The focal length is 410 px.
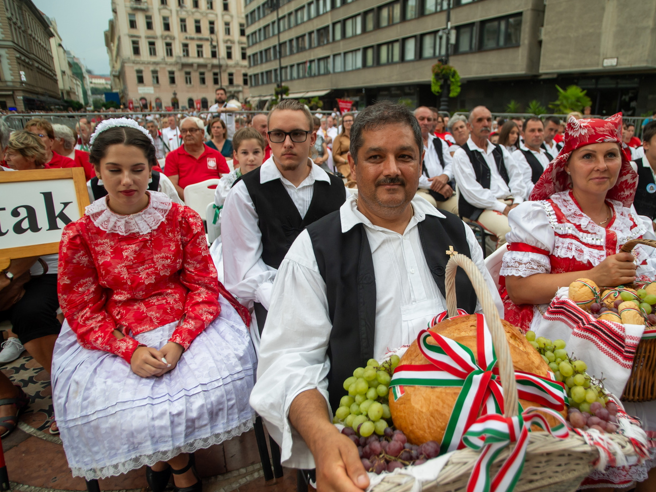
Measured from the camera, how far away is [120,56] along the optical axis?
6818 cm

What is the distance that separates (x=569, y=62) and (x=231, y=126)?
17239 millimetres

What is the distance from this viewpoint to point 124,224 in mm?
2401

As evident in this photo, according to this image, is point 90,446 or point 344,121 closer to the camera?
point 90,446

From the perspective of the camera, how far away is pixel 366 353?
162cm

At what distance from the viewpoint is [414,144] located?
1.70m

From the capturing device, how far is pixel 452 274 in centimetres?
154

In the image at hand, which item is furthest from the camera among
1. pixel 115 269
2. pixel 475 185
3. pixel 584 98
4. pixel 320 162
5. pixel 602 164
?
pixel 584 98

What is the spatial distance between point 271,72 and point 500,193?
54.3 m

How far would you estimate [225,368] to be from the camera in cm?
221

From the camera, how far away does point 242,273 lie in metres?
2.86

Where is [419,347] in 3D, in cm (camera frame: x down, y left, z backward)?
(32, -29, -125)

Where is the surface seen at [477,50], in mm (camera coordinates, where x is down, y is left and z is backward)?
(-11819, -9142, -24275)

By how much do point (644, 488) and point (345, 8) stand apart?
1644 inches

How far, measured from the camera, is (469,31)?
81.2ft

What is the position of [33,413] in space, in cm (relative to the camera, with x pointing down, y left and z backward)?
(128, 222, -336)

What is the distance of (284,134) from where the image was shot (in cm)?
292

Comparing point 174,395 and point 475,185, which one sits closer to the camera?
point 174,395

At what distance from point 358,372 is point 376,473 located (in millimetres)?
340

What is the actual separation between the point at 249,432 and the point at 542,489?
2420 mm

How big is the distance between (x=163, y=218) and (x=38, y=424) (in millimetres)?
2000

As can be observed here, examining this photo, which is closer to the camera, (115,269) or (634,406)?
(634,406)

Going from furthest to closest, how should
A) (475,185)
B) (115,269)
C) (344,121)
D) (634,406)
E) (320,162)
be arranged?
(344,121) > (320,162) > (475,185) > (115,269) > (634,406)
